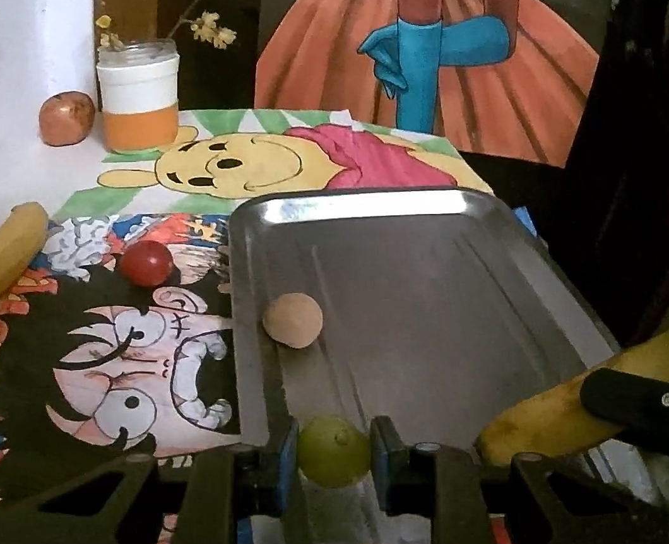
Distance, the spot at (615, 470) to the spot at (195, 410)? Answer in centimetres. roughly 20.1 centimeters
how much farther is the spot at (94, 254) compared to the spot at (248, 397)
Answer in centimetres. 9.7 centimeters, approximately.
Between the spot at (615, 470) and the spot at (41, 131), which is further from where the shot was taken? I'd go with the spot at (41, 131).
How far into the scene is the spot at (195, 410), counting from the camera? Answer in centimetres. Approximately 19.7 centimeters.
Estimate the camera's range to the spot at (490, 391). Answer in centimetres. The spot at (490, 391) sits about 21.8 centimeters away.
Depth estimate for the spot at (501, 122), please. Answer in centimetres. About 77.9 centimeters from the camera.
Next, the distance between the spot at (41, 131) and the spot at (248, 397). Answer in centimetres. I'd say 43.7 centimeters.
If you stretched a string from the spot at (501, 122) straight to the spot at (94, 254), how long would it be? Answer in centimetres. Just about 72.4 centimeters.
